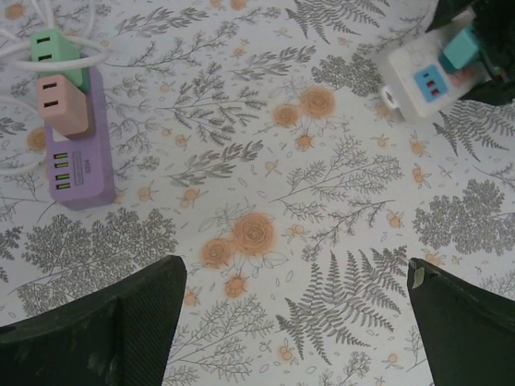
> If the photo were rotated 90 degrees counterclockwise, would the teal plug located at 50,46 appear above or below the white power strip located at 409,67?
below
> Which direction, right or left as seen by the camera, moves the teal plug located at 50,46 horizontally farther from the white power strip located at 409,67?
left
